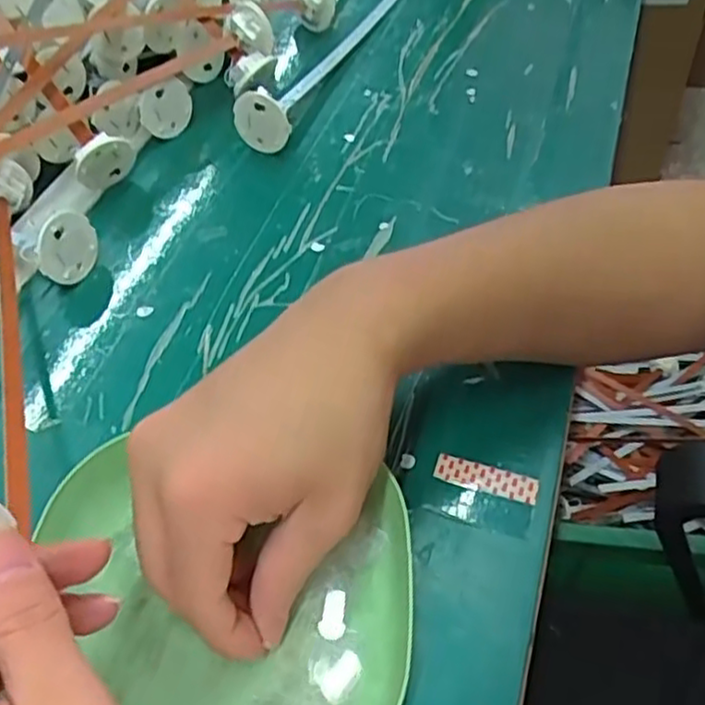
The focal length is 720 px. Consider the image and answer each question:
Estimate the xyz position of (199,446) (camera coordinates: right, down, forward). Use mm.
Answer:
(-49, 30, 233)

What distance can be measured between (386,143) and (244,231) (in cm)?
11.6

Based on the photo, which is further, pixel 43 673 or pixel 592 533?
pixel 592 533

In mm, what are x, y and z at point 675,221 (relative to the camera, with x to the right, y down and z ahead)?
(144, -58, 321)

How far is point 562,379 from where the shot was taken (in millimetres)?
339

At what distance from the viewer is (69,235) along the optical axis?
0.385 metres

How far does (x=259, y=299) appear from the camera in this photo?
38.5cm

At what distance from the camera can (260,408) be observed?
237 millimetres

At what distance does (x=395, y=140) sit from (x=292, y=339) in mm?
256

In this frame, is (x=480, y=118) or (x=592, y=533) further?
(x=592, y=533)

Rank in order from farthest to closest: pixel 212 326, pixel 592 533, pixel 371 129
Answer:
pixel 592 533, pixel 371 129, pixel 212 326

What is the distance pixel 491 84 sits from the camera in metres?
0.506

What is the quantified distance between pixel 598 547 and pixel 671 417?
26.5 cm

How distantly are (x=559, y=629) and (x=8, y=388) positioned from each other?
372mm

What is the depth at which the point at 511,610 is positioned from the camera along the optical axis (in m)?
0.286

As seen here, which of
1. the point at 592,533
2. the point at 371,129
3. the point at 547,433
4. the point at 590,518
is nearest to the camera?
the point at 547,433

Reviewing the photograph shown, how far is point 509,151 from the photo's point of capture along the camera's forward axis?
453mm

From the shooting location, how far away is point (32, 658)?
0.601 feet

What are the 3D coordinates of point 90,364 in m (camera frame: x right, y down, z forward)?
(-0.132, 0.006, 0.365)

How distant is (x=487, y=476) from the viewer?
1.035 feet

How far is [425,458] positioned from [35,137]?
31.3cm

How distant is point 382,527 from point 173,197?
0.256m

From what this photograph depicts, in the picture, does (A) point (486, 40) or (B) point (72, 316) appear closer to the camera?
(B) point (72, 316)
